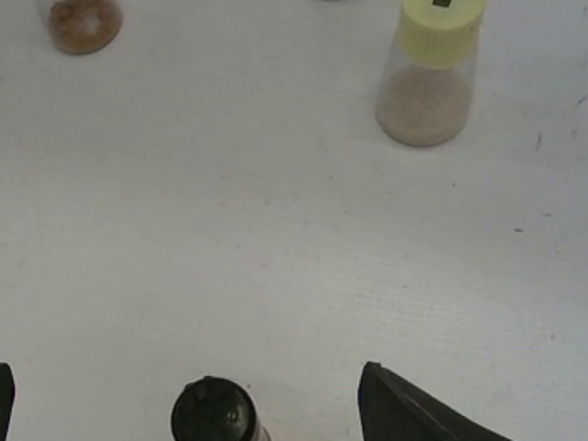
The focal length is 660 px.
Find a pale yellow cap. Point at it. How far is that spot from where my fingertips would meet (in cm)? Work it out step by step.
Where the fingertips would meet: pixel (183, 378), depth ≈ 14.9 cm
Pale yellow cap: pixel (441, 10), depth ≈ 36.2 cm
Forward = object depth - fingertip depth = 36.2 - 14.9 = 21.3 cm
Right of the fingertips ≈ 13.5 cm
Down from the fingertips ≈ -18.1 cm
Straight-line distance = √(forward² + right² + down²) = √(21.3² + 13.5² + (-18.1)²) = 31.0 cm
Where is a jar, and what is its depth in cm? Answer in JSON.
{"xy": [79, 10], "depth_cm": 50.3}
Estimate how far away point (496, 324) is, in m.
0.403
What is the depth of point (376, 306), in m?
0.420
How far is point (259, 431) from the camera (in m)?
0.335
